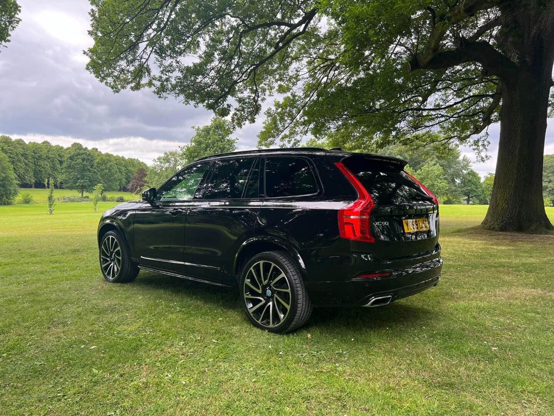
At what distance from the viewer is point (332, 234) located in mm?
2965

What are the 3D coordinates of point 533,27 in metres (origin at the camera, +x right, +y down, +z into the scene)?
(7.74, -5.44, 10.38)

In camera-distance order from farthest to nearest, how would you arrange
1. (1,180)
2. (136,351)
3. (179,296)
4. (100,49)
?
(1,180) → (100,49) → (179,296) → (136,351)

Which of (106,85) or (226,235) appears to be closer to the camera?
(226,235)

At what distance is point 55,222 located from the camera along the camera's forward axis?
21.7 m

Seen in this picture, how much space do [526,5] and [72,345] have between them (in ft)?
38.2

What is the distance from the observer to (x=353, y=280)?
114 inches

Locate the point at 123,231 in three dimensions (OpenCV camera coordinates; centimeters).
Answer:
(-227, 35, 509)

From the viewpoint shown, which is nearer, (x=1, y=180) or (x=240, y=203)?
(x=240, y=203)

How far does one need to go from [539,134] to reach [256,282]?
1099cm

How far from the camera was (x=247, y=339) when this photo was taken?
3.13 meters

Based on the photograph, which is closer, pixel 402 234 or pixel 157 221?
pixel 402 234

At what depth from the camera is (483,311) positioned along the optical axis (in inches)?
150

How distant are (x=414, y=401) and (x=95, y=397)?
205cm

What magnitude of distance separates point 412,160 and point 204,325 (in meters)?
74.7

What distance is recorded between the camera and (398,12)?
23.5ft

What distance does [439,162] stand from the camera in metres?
73.8

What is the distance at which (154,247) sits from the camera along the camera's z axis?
4.60 m

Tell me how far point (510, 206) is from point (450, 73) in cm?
552

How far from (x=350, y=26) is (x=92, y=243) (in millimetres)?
9028

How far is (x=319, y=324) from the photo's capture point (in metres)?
3.47

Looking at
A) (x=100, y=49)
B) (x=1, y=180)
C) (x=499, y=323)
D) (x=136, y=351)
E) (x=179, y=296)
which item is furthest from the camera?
(x=1, y=180)

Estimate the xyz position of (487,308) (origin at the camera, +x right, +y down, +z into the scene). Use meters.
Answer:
(2.40, 1.14, 3.92)
